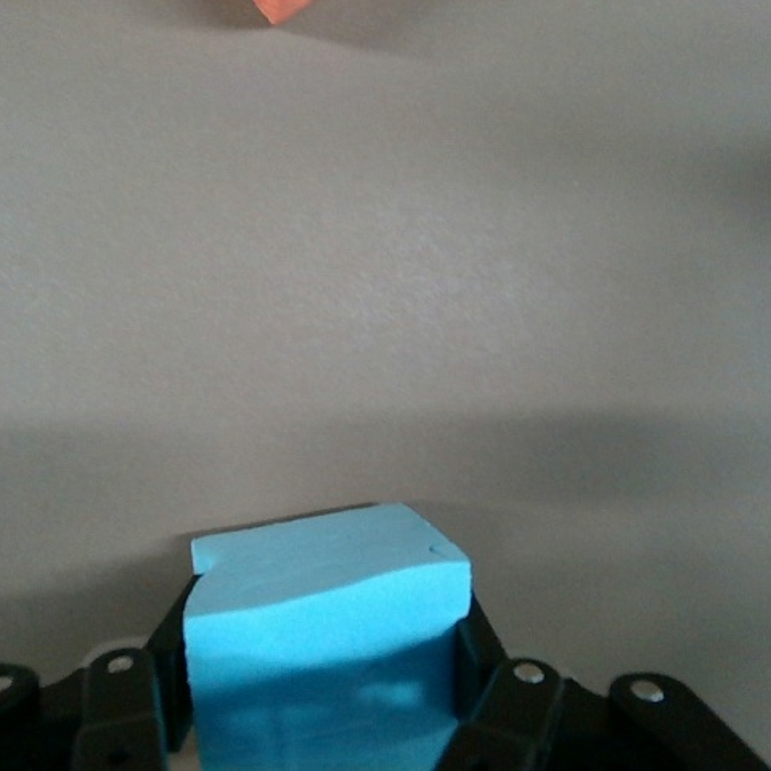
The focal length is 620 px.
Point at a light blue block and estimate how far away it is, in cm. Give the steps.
Pixel: (322, 619)
Opposite edges: (185, 637), (452, 637)
Size in pixels = 452 − 185 = 267 px
Actual size ≈ 5.5 cm
Depth = focal length × actual size / size in pixels = 620 × 5.5 / 267 = 12.8 cm
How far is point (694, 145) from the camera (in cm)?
21.7
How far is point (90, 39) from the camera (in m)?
0.172
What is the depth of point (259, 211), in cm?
18.4
